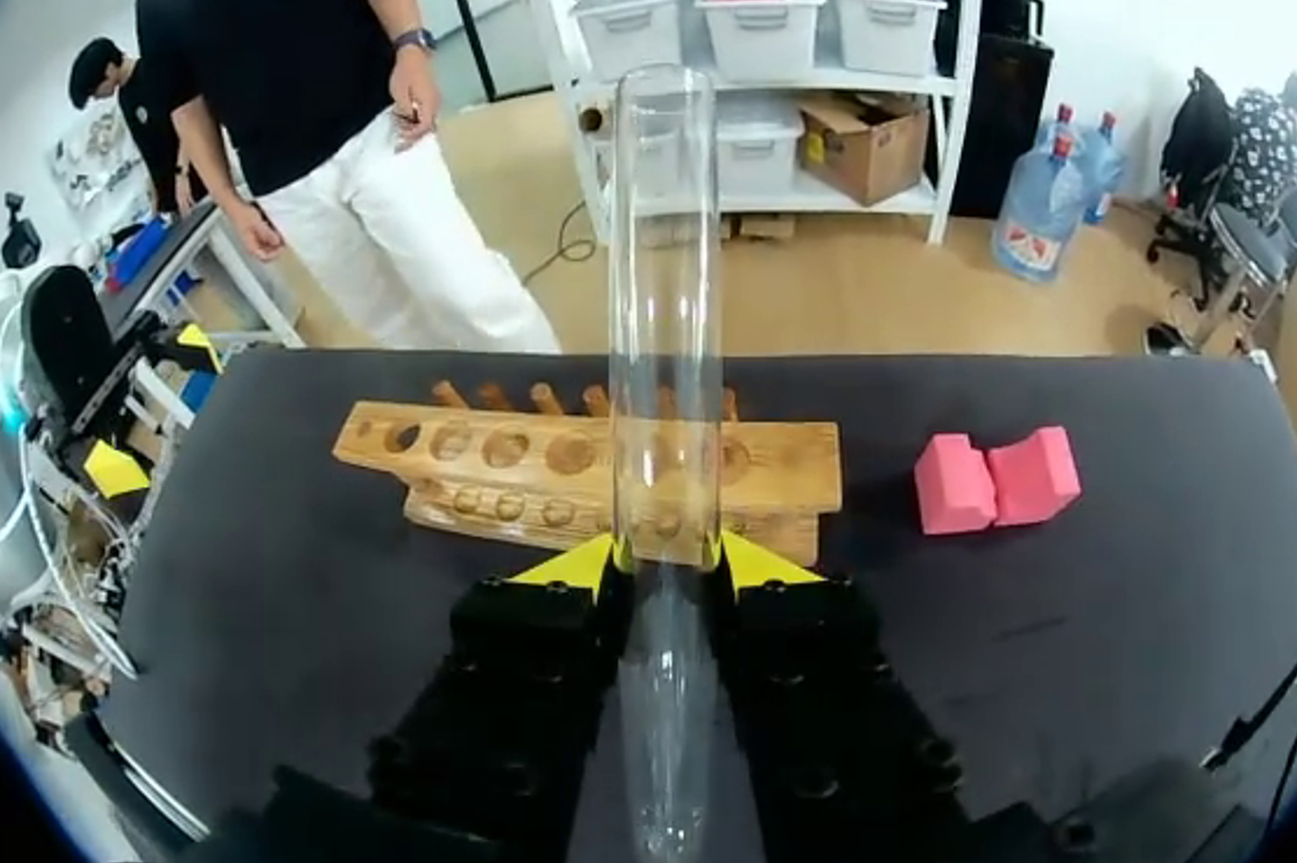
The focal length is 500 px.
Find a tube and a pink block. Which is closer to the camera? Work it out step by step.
Tube: pixel (668, 246), depth ≈ 11.0 cm
Pink block: pixel (957, 497), depth ≈ 20.7 cm
Depths: 11.0 < 20.7
Answer: tube
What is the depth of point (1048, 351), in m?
1.16
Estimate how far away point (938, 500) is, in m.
0.22
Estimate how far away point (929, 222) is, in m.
1.55
